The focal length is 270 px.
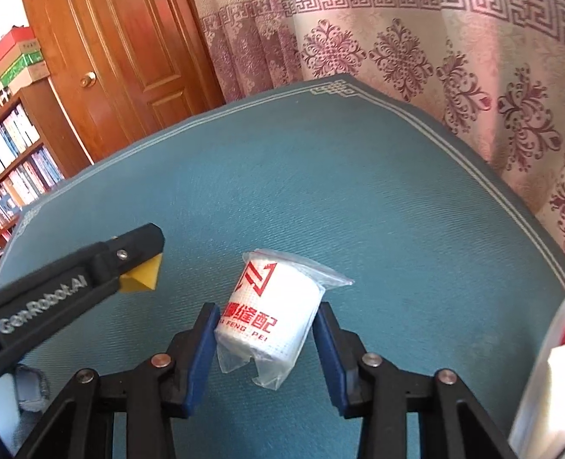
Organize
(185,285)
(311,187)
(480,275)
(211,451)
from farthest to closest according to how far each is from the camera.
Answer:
(311,187), (185,285), (480,275), (211,451)

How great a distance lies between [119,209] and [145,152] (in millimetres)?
146

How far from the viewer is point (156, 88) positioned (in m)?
0.968

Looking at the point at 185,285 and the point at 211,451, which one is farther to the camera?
the point at 185,285

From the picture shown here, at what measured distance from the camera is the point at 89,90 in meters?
0.836

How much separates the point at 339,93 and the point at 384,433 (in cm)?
44.5

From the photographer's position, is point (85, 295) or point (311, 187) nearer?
point (85, 295)

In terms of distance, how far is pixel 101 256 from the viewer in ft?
0.233

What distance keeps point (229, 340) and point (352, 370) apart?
4.7 centimetres

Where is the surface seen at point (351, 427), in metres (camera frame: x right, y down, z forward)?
(0.038, 0.101, 0.105)

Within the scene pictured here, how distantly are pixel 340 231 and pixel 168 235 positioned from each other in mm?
151

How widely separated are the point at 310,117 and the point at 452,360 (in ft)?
1.062

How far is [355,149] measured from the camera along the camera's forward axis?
0.262m

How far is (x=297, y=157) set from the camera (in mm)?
270

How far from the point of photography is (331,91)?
1.319ft

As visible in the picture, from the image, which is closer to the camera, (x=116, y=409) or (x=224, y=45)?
(x=116, y=409)

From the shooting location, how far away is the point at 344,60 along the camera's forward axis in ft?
1.420

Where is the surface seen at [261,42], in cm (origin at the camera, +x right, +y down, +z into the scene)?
(-4.4, -45.6, 52.2)

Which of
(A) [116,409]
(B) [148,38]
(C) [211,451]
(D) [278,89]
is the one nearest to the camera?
(A) [116,409]

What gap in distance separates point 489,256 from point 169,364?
0.208 meters

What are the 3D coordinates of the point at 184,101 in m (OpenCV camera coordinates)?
(-0.443, -0.597, 1.058)

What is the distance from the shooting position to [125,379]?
2.47 inches

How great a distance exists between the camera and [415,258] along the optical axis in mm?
165
